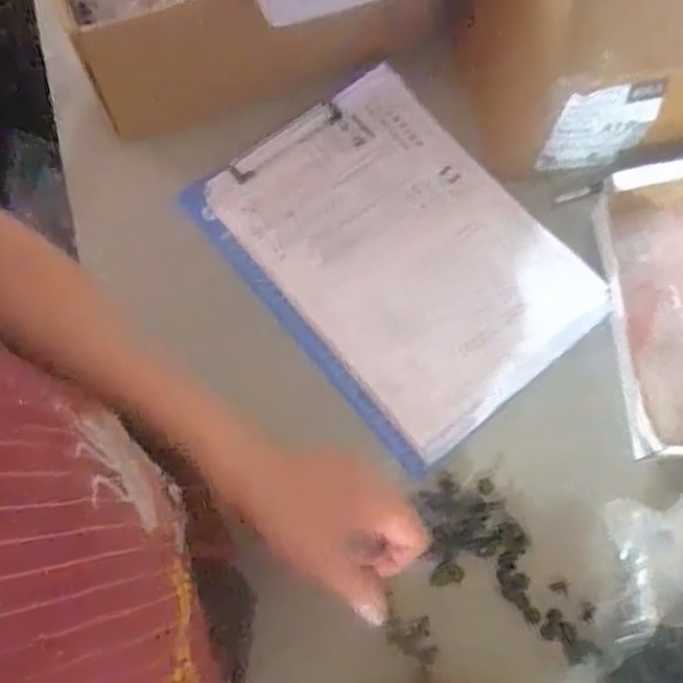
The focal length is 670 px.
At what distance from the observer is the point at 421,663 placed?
1.576 ft

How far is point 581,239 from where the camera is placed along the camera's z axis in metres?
0.594

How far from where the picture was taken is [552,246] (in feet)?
1.890

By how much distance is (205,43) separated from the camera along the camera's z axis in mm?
534

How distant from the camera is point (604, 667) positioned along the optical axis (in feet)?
1.562

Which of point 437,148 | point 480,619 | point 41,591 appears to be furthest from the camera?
point 437,148

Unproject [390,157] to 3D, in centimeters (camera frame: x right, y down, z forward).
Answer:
(4.3, -16.3, 59.8)

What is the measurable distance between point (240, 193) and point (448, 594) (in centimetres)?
36.5

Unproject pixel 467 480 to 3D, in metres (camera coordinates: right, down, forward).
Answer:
(0.098, 0.109, 0.526)

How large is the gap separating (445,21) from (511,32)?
0.204ft

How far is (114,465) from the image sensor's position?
301 mm

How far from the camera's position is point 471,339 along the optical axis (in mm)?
554

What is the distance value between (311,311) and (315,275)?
0.107ft

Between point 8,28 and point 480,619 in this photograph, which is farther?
point 8,28

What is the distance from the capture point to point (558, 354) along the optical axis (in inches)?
21.54

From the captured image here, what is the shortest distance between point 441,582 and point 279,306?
25.2 centimetres

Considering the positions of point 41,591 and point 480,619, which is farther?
point 480,619

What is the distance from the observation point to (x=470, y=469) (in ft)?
1.739

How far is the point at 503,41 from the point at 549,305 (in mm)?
255

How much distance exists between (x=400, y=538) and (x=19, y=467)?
248 mm

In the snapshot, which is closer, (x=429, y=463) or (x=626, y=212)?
(x=429, y=463)

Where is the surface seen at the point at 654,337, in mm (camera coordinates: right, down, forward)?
(257, -3, 555)

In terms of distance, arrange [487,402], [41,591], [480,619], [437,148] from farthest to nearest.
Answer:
[437,148], [487,402], [480,619], [41,591]
